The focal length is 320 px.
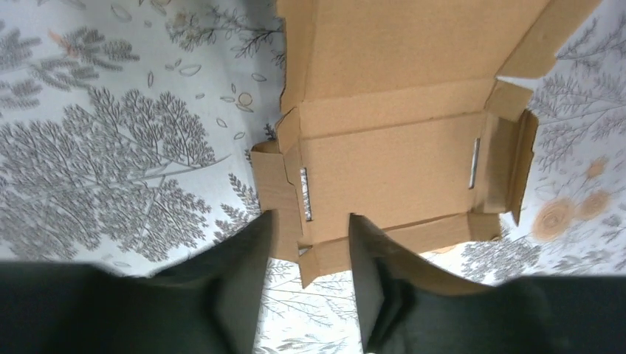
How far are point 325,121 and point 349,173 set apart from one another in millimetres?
39

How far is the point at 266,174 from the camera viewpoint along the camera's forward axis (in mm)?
193

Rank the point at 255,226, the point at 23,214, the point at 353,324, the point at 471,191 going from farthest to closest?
the point at 353,324 → the point at 471,191 → the point at 23,214 → the point at 255,226

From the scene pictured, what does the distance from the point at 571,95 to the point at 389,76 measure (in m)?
0.151

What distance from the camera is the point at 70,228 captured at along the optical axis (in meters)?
0.184

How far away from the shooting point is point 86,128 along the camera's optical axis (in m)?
0.167

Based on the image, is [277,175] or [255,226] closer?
[255,226]

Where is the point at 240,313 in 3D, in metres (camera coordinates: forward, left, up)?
(0.093, 0.022, -0.039)

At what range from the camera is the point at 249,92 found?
17.9 centimetres

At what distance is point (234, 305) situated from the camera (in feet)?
0.281

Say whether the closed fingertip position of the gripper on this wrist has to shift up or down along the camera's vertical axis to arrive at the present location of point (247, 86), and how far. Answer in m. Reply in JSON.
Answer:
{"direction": "up", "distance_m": 0.071}

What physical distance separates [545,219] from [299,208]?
8.61 inches

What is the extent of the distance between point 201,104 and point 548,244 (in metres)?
0.311

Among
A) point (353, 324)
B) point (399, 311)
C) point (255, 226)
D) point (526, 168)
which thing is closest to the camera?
point (399, 311)

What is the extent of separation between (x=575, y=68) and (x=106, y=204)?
32.1 centimetres

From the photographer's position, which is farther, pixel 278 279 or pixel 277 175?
pixel 278 279

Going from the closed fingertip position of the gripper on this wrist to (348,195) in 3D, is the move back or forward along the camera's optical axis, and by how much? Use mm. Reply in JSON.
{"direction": "forward", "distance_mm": 66}

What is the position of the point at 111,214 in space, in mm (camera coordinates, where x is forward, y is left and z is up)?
(186, 121, -20)

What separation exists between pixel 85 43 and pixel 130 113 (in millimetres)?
37

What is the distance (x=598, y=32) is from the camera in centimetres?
21.5

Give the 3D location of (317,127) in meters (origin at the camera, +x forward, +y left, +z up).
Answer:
(0.193, -0.002, 0.032)

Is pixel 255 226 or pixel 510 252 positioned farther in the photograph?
pixel 510 252

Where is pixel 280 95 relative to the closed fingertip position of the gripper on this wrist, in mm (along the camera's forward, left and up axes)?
(34, 18, 68)

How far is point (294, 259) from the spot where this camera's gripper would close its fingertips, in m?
0.080

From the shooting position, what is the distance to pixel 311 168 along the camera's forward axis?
0.662 feet

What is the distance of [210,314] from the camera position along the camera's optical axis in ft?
0.219

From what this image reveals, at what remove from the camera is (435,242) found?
0.820ft
